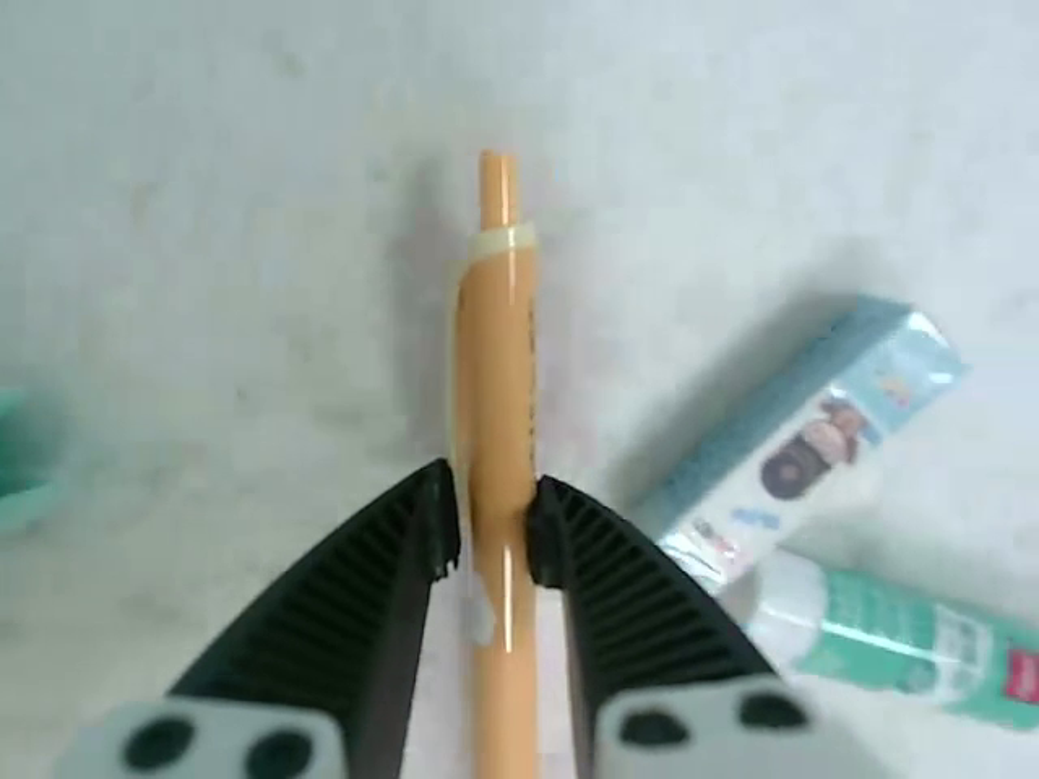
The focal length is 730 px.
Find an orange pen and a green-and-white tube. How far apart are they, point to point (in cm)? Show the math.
Orange pen: pixel (495, 374), depth ≈ 11.5 cm
Green-and-white tube: pixel (909, 641), depth ≈ 12.5 cm
Offset in the image plane ≈ 8.4 cm
Depth offset = 12.5 - 11.5 = 1.0 cm
Total distance = sqrt(offset in the image plane^2 + depth offset^2) = sqrt(8.4^2 + 1.0^2) = 8.5 cm
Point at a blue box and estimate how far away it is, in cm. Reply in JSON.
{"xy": [812, 447], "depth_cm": 11.6}
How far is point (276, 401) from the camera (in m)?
0.14
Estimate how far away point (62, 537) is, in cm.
14.4
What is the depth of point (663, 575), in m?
0.10
